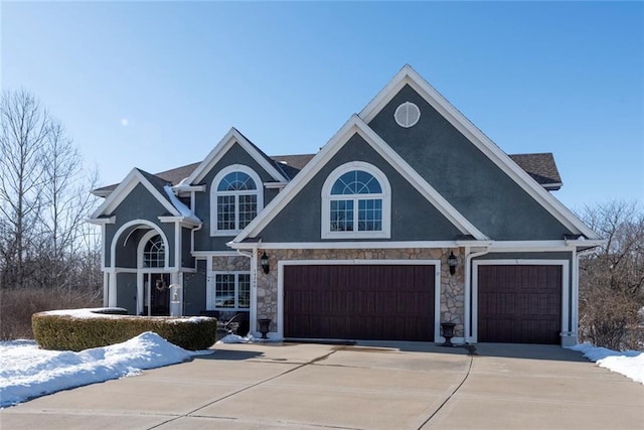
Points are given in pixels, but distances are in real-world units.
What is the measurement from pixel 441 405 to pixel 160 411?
385 cm

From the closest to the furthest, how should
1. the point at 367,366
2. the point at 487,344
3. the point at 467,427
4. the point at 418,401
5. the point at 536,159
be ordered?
the point at 467,427 → the point at 418,401 → the point at 367,366 → the point at 487,344 → the point at 536,159

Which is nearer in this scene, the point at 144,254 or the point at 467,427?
the point at 467,427

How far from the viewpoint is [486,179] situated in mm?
15758

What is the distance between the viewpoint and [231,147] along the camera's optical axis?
1886cm

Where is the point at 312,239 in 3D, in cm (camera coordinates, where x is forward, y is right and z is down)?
(1541, -28, 70)

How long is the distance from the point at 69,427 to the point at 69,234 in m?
28.6

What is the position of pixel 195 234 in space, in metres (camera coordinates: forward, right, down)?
(19.16, -4.54, 0.69)

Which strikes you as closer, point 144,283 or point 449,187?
point 449,187

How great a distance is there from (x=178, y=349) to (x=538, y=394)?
24.7 ft

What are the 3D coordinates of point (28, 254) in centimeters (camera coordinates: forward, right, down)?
(2681, -1476, 197)

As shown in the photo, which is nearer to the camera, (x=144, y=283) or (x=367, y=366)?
(x=367, y=366)

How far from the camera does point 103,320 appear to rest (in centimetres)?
1347

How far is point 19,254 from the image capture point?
2584 cm

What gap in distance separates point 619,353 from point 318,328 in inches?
305

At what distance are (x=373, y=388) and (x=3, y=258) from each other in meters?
23.2

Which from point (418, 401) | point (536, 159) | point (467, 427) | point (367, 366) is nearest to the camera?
point (467, 427)

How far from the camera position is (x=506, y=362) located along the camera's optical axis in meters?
11.8

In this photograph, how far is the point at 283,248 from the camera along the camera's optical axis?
1558 cm

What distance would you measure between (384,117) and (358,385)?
995 cm

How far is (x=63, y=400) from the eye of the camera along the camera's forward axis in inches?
304

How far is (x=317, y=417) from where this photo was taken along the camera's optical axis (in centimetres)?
678

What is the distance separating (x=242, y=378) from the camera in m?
9.51
